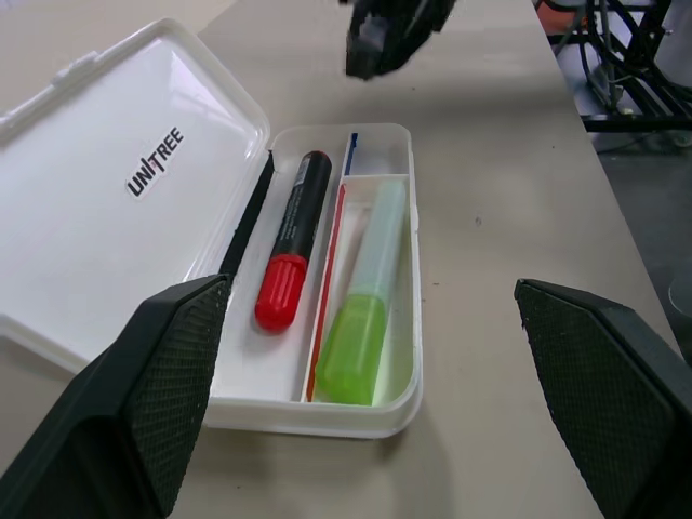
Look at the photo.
width of the black-barrelled red-capped marker at x=294, y=240 in millimetres? No need to be exact. Reply in plain English.
17 mm
What distance separates the white rounded-rectangular plastic pencil case from the camera in millimetres? No need to be exact. Reply in plain English.
It's roughly 180 mm from the lens.
What is the Euclidean distance between the chunky light green marker at x=361, y=325 and the white rounded-rectangular plastic pencil case in millimetres? No need to be exact. Reply in plain English.
It's about 119 mm.
What is the distance between the camera and the chunky light green marker at x=361, y=325 in millimetres? No need to be exact. Reply in plain English.
About 160 mm from the camera.
